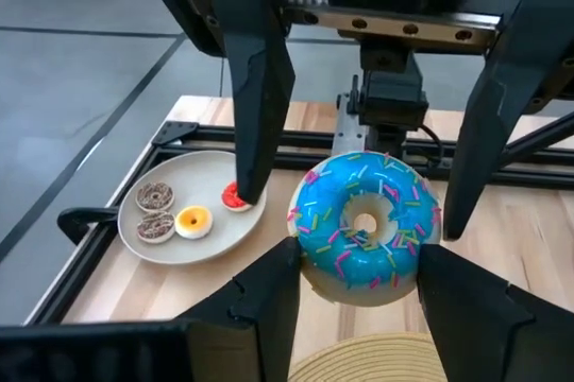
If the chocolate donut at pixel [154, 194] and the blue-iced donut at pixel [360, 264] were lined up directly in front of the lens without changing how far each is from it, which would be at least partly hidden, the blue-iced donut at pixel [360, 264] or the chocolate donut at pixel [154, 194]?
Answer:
The chocolate donut.
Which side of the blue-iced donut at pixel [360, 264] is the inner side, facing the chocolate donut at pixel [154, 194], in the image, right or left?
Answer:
Left.
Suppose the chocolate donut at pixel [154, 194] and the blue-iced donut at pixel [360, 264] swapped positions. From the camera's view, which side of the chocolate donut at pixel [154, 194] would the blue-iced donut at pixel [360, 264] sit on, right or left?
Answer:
Left.
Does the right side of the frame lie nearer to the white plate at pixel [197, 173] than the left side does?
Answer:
No.
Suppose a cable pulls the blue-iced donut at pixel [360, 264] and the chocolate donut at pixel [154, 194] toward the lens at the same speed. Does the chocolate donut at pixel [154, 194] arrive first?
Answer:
No.
